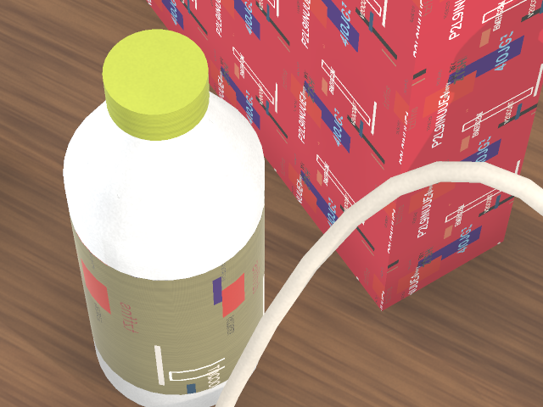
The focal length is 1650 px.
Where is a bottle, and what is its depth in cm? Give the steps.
Pixel: (167, 224)
Edges: (70, 218), (264, 218)
Apparent span = 264 - 70 = 194 px
Real span ≈ 6.1 cm
Depth = focal length · real span / apparent span = 1650 · 6.1 / 194 = 51.9 cm
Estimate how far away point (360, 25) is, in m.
0.503
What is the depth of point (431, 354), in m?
0.604
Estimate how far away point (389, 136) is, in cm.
52.5
